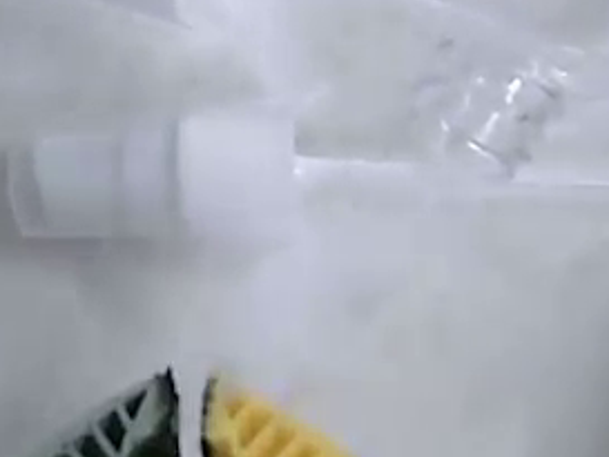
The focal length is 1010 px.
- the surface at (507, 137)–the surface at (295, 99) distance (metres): 0.033
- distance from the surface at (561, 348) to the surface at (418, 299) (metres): 0.023
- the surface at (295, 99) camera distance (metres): 0.158
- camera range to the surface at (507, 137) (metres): 0.160
